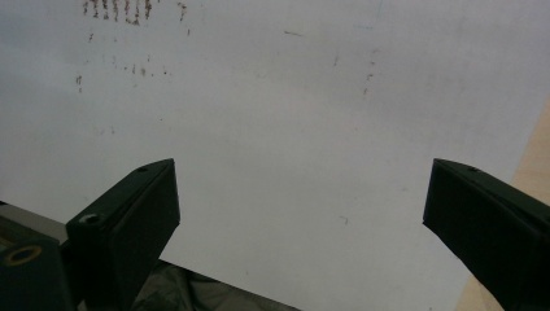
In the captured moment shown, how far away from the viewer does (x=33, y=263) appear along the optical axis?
5.6cm

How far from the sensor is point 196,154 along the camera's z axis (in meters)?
0.259

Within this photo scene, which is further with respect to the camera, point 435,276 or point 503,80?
point 435,276

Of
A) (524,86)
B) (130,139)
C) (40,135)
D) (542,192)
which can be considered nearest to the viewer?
(524,86)

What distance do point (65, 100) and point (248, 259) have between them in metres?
0.244

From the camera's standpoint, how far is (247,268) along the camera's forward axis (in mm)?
270

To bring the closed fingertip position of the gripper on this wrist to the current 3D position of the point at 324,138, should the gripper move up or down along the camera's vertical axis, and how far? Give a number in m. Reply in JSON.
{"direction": "up", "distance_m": 0.020}

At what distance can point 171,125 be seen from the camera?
26.0 centimetres

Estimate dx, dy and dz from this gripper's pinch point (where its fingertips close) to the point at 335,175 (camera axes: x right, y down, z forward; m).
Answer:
(0.041, 0.010, 0.120)

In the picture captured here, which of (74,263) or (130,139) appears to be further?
(130,139)

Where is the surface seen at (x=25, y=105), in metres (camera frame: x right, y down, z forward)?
(-0.265, -0.053, 0.298)

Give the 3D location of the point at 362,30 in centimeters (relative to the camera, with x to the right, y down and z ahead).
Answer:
(6.5, -9.2, 20.7)

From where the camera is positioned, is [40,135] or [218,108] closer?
[218,108]

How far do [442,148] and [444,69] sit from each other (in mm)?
57

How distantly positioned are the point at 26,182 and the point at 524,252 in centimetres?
42.5

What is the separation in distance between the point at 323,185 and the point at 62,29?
0.287 m

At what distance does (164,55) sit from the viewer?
24.8 centimetres

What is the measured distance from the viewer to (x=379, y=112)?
0.215 m

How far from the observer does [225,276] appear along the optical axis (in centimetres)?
27.8

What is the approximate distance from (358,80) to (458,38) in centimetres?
7.1

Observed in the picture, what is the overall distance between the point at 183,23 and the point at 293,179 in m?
0.162

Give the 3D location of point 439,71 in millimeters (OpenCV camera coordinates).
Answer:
(117, -60, 200)

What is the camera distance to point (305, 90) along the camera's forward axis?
0.737 feet

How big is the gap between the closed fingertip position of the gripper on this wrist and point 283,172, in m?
0.130

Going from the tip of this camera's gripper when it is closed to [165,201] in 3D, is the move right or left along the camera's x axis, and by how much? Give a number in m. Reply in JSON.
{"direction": "left", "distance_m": 0.043}

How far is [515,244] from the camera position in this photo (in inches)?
2.53

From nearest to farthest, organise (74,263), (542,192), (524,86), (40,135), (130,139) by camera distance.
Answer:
(74,263), (524,86), (542,192), (130,139), (40,135)
